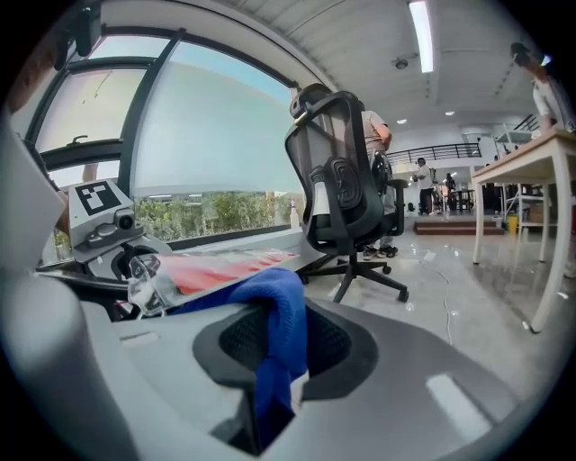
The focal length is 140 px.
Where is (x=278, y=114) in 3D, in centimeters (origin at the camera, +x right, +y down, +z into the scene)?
(-11.8, -136.6, 131.0)

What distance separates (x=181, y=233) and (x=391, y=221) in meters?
1.232

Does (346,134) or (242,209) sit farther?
(242,209)

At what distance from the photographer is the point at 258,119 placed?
113.0 centimetres

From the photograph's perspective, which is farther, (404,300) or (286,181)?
(286,181)

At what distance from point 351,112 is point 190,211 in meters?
1.052

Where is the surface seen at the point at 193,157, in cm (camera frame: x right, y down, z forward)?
(-66.4, -52.0, 77.3)

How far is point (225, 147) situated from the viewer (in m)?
0.933

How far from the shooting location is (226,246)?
69.8cm

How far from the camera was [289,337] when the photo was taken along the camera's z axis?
7.9 cm

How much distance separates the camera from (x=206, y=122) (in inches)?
31.01

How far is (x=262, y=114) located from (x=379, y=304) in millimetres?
1863

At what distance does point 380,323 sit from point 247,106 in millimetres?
1657

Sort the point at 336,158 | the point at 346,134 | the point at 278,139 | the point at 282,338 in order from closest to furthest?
1. the point at 282,338
2. the point at 346,134
3. the point at 336,158
4. the point at 278,139

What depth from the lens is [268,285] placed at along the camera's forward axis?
87 mm

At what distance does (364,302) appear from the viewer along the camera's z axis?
25.37 inches

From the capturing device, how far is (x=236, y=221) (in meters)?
1.062

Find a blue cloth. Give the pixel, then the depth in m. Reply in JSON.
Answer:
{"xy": [276, 302], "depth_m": 0.084}
